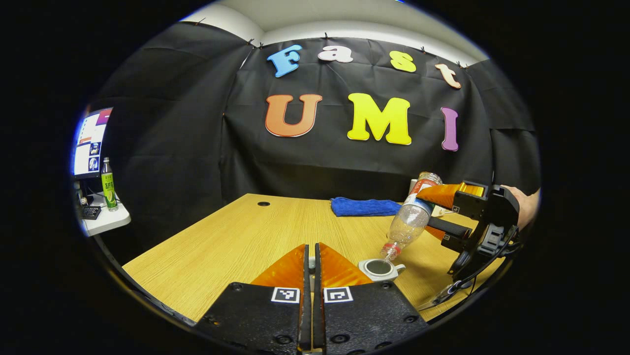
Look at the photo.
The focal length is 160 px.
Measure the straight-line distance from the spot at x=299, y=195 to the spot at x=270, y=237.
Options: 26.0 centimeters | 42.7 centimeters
42.7 centimeters
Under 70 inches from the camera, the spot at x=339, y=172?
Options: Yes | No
Yes
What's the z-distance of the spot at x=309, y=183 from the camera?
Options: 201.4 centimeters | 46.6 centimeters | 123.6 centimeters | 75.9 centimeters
75.9 centimeters
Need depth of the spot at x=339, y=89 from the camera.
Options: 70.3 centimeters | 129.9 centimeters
70.3 centimeters
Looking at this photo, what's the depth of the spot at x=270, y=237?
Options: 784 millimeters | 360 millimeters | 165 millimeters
360 millimeters
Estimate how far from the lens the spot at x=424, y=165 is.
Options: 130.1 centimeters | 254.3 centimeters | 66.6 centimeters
66.6 centimeters
